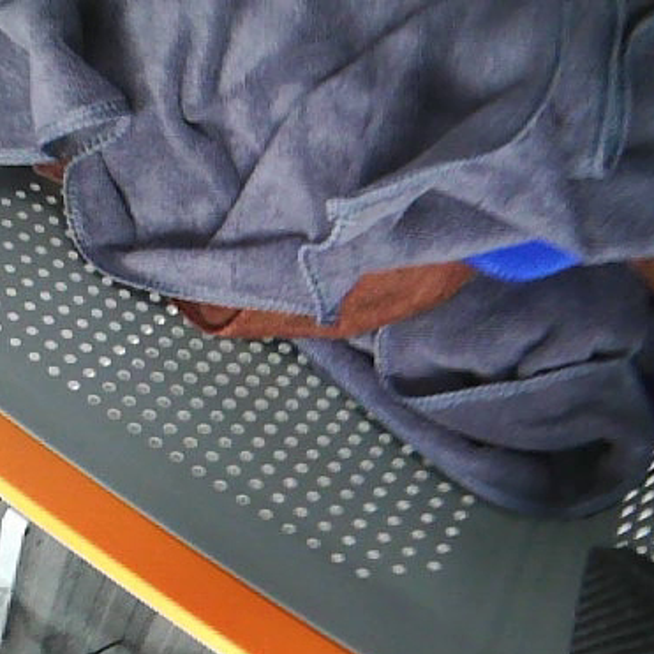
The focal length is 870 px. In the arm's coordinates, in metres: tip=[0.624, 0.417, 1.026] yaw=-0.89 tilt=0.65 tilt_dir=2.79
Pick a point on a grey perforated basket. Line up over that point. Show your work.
Grey perforated basket: pixel (245, 453)
Where the gripper would land: (623, 116)
Error right in the picture ≈ -0.090 m
Error up in the picture ≈ -0.140 m
Picture right, in the arm's axes = (cos(yaw), sin(yaw)) = (cos(-0.89), sin(-0.89)) = (0.629, -0.777)
Picture up, in the arm's axes = (-sin(yaw), cos(yaw)) = (0.777, 0.629)
Move = error right · picture right + error up · picture up = -0.090 · (0.629, -0.777) + (-0.140) · (0.777, 0.629) = (-0.165, -0.018) m
New position = tip + move = (0.624, 0.417) + (-0.165, -0.018) = (0.459, 0.399) m
Length of the move = √((-0.165)² + (-0.018)²) = 0.166 m
Already lined up (within 0.02 m)? 0.166 ≥ 0.02, so no
